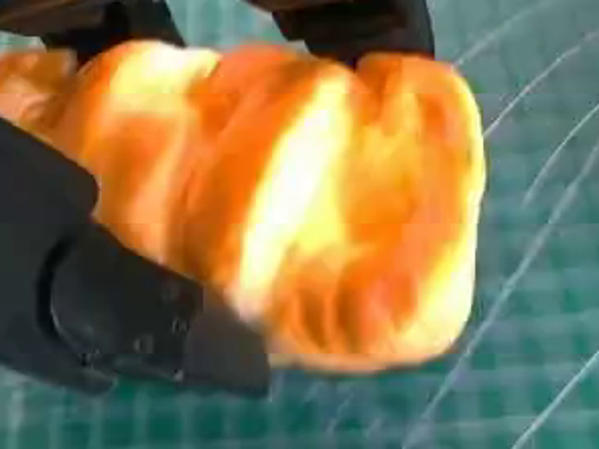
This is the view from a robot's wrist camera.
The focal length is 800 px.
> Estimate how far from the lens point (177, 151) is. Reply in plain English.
The depth is 13.0 centimetres.
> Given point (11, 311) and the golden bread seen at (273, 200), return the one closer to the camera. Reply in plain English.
Closer: point (11, 311)
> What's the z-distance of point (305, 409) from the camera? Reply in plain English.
Approximately 16.8 centimetres.
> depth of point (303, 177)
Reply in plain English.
It's roughly 12.9 centimetres from the lens.
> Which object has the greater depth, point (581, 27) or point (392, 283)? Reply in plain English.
Point (581, 27) is the farther one.
